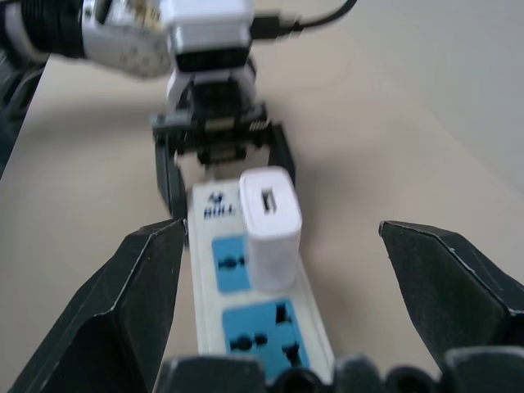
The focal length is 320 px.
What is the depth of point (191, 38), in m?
0.17
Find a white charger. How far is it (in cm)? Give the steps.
Location: (272, 213)
Edge pixels: (266, 168), (279, 290)
Size in the image = sqrt((279 - 266)^2 + (290 - 168)^2) = 123 px
True size: about 6.0 cm
Distance = focal length * true size / size in the image = 320 * 6.0 / 123 = 15.6 cm
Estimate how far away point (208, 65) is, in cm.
19.5
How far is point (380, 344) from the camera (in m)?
0.17
